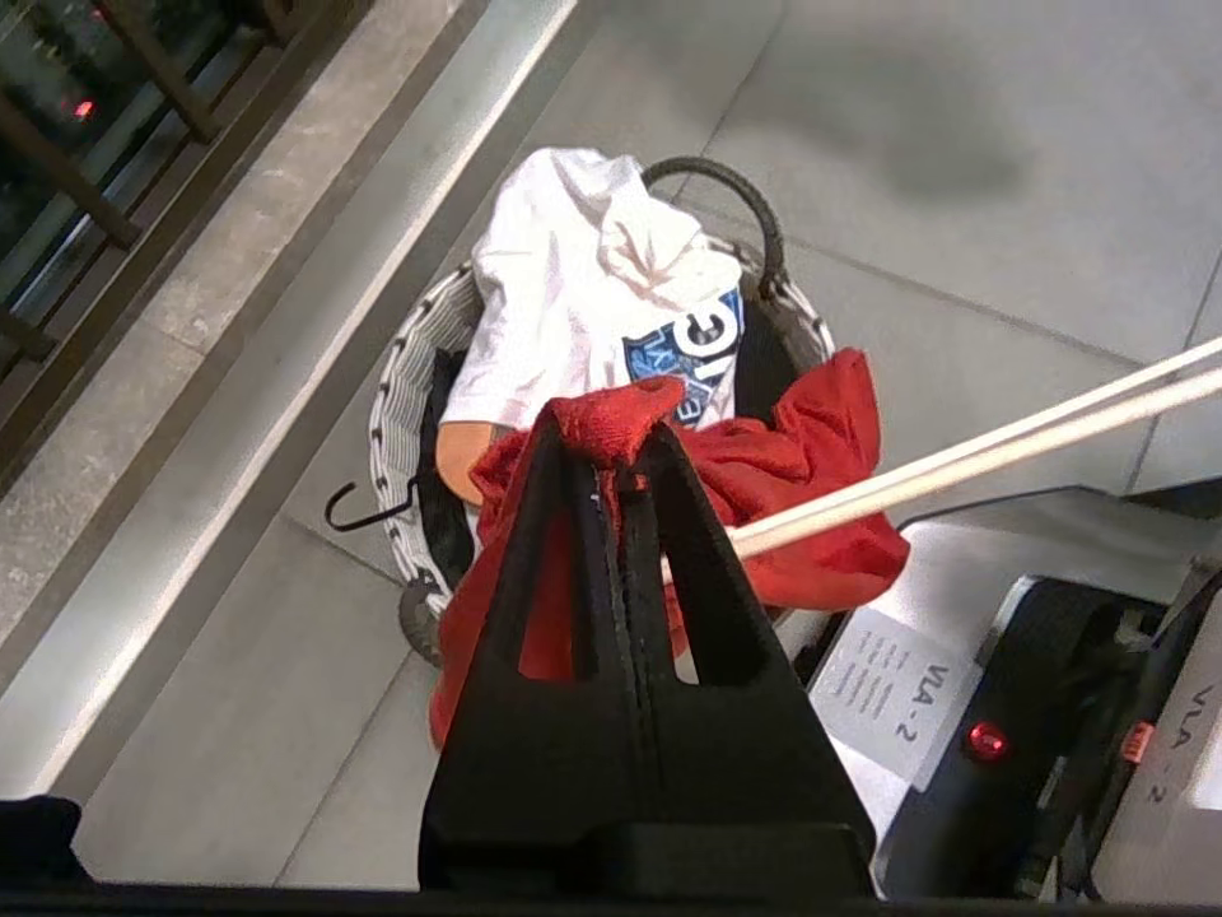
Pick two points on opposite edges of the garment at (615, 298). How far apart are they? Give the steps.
Actual size ~ 21.3 cm
Edge pixels: (477, 280), (743, 315)
Size in the image = sqrt((743 - 477)**2 + (315 - 280)**2) = 268 px
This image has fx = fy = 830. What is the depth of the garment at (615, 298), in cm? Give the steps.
Depth = focal length * actual size / size in the image = 830 * 21.3 / 268 = 66.0 cm
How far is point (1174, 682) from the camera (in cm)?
42.0
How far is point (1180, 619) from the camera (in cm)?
43.9
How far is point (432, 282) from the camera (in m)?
1.10
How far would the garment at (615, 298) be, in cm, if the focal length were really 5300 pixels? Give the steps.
Depth = focal length * actual size / size in the image = 5300 * 21.3 / 268 = 421.2 cm
